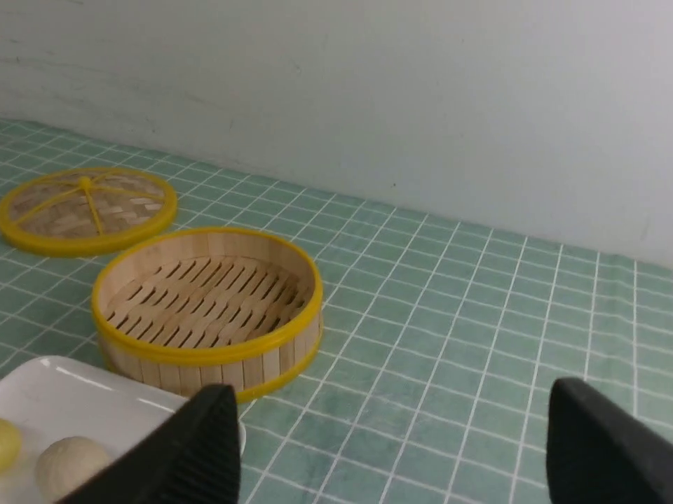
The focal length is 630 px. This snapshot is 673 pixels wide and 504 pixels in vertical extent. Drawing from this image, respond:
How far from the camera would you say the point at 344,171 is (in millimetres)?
946

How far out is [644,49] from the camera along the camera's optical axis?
68.4 centimetres

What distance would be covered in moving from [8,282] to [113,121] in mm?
416

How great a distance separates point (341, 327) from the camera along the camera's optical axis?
69.5 cm

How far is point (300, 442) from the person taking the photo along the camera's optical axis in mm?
556

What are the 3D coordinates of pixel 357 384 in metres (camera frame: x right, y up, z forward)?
(0.021, -0.130, 0.620)

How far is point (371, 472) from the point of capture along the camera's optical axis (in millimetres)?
530

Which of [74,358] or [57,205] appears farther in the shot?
[57,205]

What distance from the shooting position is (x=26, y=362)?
23.32 inches

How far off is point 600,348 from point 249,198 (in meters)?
0.530

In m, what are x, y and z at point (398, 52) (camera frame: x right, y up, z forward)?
(0.078, 0.250, 0.802)

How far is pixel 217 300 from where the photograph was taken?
0.689m

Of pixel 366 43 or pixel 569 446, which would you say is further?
pixel 366 43

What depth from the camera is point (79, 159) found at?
1.037m

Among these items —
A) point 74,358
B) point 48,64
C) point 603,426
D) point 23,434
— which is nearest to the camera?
point 603,426

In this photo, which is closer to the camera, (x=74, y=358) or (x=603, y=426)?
(x=603, y=426)

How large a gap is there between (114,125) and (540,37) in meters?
0.704

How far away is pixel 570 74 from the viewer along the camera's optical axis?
2.398 feet

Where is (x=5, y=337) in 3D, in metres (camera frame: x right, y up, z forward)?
(-0.336, -0.088, 0.666)

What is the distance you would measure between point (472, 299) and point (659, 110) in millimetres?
301

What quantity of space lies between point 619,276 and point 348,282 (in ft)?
1.148

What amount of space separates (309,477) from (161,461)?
1.523 feet

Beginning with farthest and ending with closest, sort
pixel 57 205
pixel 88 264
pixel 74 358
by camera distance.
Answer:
pixel 57 205
pixel 88 264
pixel 74 358
